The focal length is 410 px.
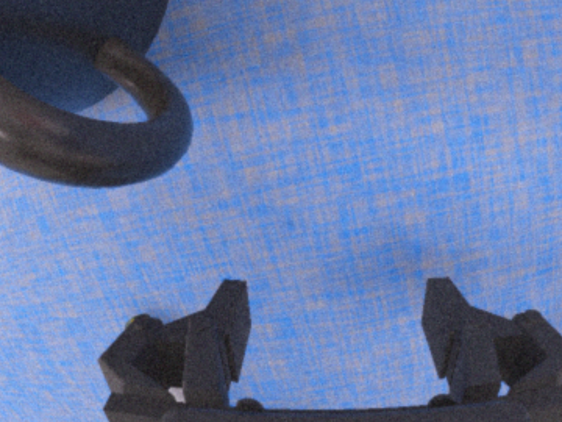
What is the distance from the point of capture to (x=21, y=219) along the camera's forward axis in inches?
5.50

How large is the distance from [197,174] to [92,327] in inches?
3.25

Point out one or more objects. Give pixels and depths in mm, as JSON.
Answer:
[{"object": "mug", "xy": [50, 35], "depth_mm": 66}]

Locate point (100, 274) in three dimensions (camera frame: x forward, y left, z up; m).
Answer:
(0.142, 0.068, -0.024)

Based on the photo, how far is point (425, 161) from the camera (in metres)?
0.116

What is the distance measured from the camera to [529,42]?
3.91 inches

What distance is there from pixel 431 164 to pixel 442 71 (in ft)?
0.093

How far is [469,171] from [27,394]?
23.3 cm

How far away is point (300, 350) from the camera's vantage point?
5.63 inches

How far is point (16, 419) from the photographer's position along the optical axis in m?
0.188

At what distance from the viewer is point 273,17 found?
0.107m

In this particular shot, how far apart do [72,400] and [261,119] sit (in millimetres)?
165

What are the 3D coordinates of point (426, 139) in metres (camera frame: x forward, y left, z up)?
(0.113, -0.043, 0.021)

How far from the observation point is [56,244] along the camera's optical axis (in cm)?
14.1

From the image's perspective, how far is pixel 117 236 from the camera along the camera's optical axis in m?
0.136
